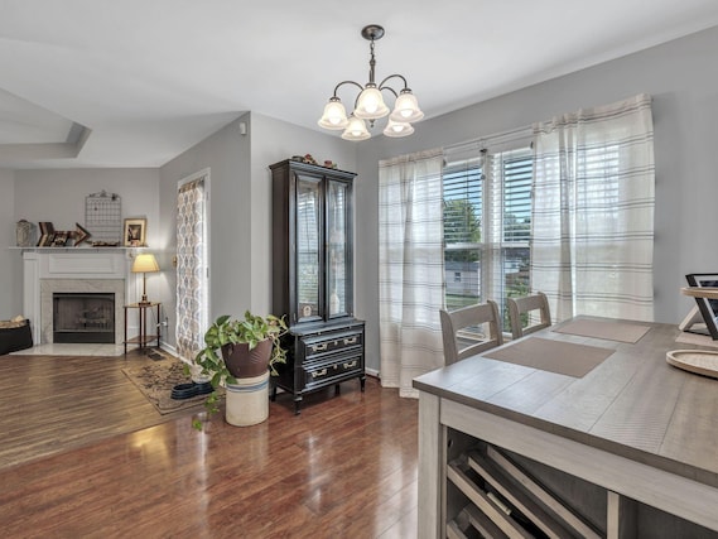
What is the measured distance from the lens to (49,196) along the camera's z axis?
16.7 ft

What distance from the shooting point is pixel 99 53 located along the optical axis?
219 centimetres

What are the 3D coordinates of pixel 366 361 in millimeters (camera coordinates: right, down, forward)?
(70, 952, 3834)

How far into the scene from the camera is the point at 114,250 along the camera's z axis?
5.02m

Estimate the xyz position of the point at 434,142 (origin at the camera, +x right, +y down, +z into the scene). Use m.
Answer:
(0.66, -1.12, 3.28)

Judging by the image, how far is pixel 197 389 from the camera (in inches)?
124

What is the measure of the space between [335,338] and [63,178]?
4.85 metres

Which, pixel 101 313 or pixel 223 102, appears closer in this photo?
pixel 223 102

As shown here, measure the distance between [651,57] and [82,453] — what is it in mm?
4146

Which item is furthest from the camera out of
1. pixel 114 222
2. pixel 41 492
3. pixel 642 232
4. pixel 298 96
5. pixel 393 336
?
pixel 114 222

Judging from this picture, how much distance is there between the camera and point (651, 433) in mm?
800

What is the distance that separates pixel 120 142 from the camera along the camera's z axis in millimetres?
3908

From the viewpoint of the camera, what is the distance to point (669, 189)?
220 centimetres

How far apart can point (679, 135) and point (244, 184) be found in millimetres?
2944

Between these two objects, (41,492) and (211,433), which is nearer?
(41,492)

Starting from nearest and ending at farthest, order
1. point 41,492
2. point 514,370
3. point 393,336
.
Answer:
point 514,370 < point 41,492 < point 393,336

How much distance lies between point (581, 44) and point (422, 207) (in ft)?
4.87

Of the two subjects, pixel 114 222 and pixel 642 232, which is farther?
pixel 114 222

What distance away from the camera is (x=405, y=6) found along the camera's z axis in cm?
185

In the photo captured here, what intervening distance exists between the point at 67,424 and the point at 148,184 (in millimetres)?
3564

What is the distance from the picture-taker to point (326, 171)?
3178 mm

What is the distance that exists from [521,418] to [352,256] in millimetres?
2692

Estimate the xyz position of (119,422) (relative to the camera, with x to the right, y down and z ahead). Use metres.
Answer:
(-1.76, 1.12, 2.63)
